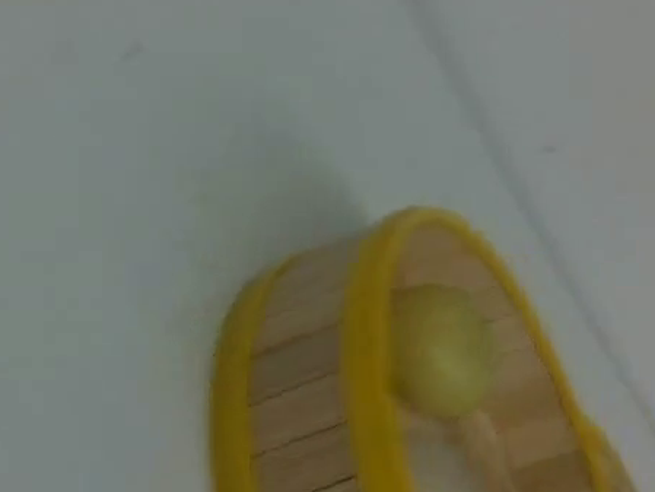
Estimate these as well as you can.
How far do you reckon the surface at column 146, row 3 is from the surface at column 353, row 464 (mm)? Looks like 202 millimetres.
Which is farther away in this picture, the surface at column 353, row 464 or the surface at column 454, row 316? That's the surface at column 454, row 316.
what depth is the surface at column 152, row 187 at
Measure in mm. Around 468 millimetres.
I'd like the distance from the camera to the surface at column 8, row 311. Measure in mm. I'd estimate 370 millimetres.
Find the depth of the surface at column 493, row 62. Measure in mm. Around 864 millimetres.
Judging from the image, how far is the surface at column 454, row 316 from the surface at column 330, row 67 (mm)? 178 millimetres or so.
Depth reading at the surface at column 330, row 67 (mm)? It's about 678 millimetres away.
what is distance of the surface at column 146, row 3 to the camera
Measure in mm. Estimated at 509 millimetres.
